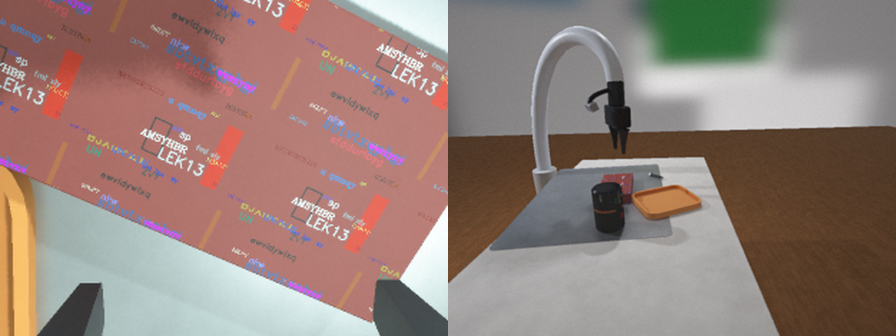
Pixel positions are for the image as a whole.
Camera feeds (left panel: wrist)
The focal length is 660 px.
Checking: how far is the box located at 207,96 from my camera right now? Roughly 24.8 cm.
How far does the camera sit from the spot at 391,2? Its depth is about 27.3 cm.
How far from the box located at 207,96 is the spot at 163,129? It's about 2.1 cm.
Not the pixel distance, the real one: how far is the spot at 163,200 from the spot at 391,2? ~12.1 cm
how far is it the spot at 53,99 to the spot at 262,40 Estimated: 7.9 cm.
For this image, determine the depth of the spot at 163,129. It's about 25.0 cm away.
